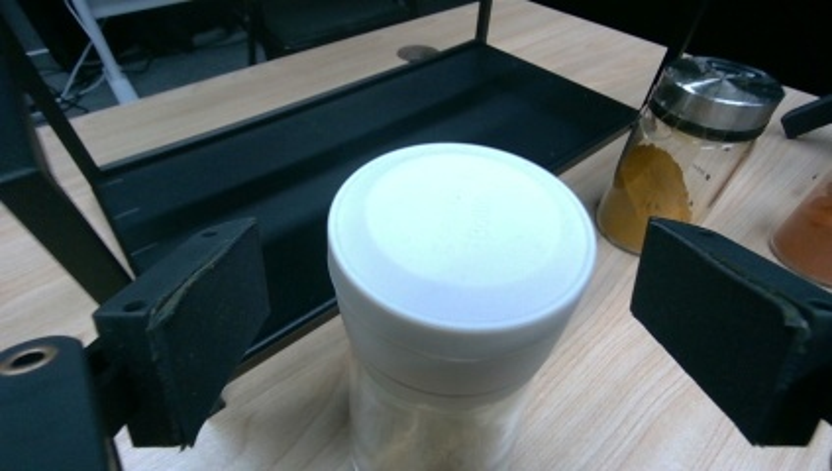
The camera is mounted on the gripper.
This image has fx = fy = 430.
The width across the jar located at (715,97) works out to 0.058 meters.
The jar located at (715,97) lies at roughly 0.210 meters from the camera.
